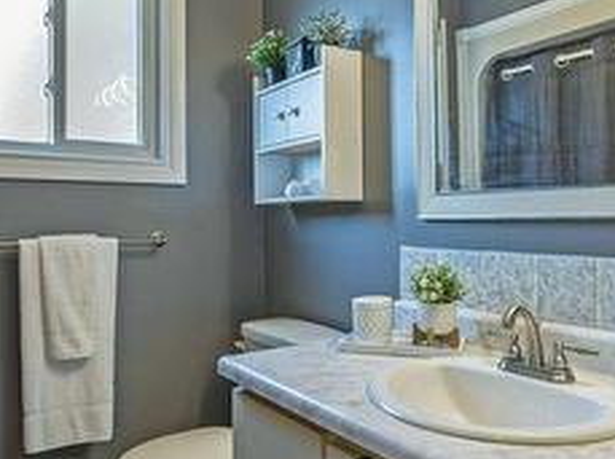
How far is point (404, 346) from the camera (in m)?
1.326
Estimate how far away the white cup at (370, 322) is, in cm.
138.8
